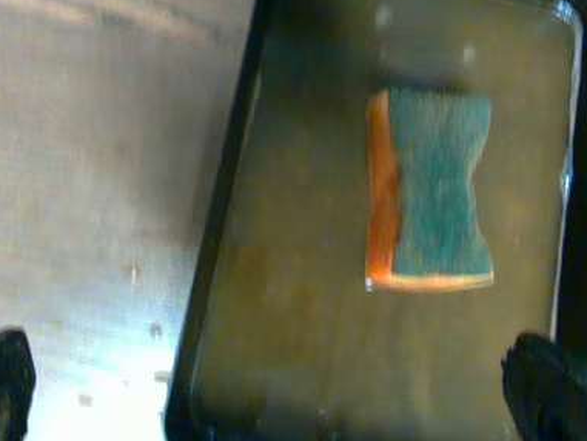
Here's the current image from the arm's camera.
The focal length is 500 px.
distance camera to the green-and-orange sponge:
231 mm.
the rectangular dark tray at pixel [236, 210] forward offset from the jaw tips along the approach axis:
148 mm.
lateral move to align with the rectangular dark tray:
Left 16 mm.
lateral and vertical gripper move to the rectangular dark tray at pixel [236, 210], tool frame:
Left 16 mm and down 51 mm.
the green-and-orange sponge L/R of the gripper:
Right.
